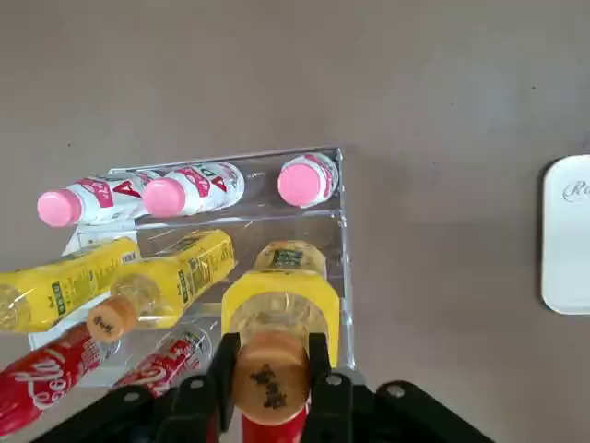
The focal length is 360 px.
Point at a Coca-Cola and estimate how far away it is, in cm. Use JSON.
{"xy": [35, 382], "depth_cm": 26.7}
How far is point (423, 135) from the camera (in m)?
0.50
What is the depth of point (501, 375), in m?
0.54
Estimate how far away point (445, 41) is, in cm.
47.5
